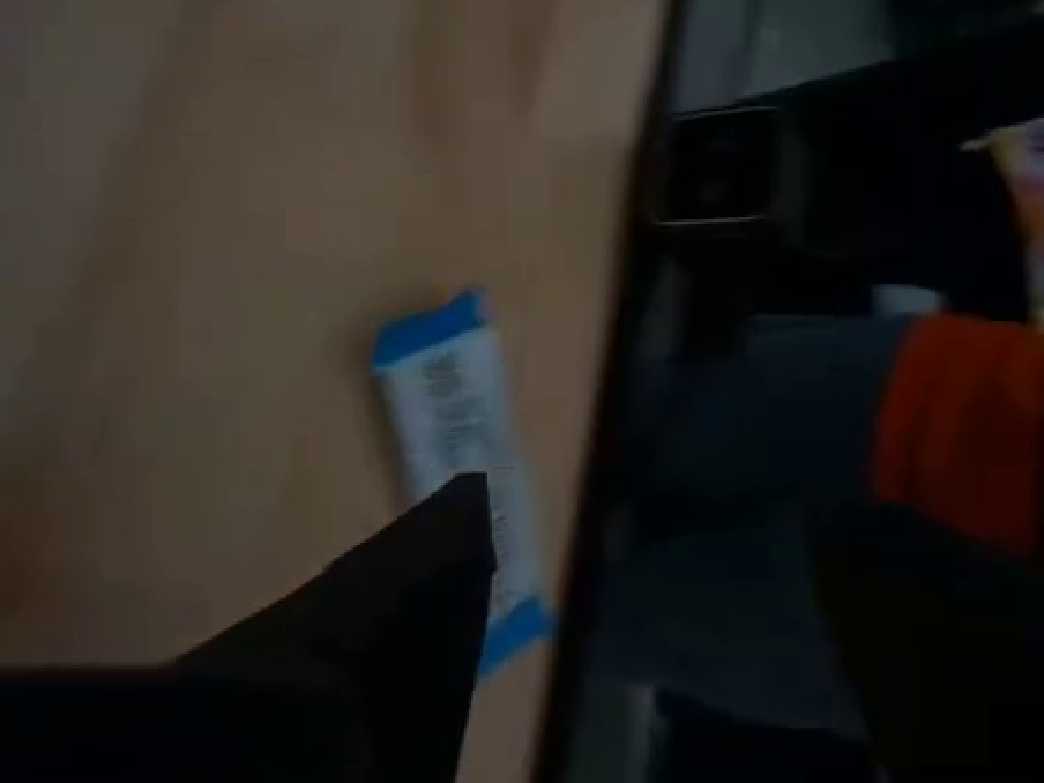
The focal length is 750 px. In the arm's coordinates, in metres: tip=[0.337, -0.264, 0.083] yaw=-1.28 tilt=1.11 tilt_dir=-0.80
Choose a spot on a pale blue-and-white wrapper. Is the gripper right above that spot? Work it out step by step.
Pale blue-and-white wrapper: pixel (435, 359)
Going straight down, the gripper lands at: (252, 485)
Gap right in the picture ≈ 0.047 m
Gap up in the picture ≈ 0.030 m
Picture right, in the arm's axes = (cos(yaw), sin(yaw)) = (cos(-1.28), sin(-1.28)) = (0.287, -0.958)
Picture up, in the arm's axes = (-sin(yaw), cos(yaw)) = (0.958, 0.287)
Move = gap right × picture right + gap up × picture up = 0.047 × (0.287, -0.958) + 0.030 × (0.958, 0.287) = (0.042, -0.036) m
Goal = tip + move = (0.337, -0.264) + (0.042, -0.036) = (0.379, -0.300) m
Length of the move = √(0.042² + (-0.036)²) = 0.055 m
Lined up (within 0.02 m)? 0.055 ≥ 0.02, so no
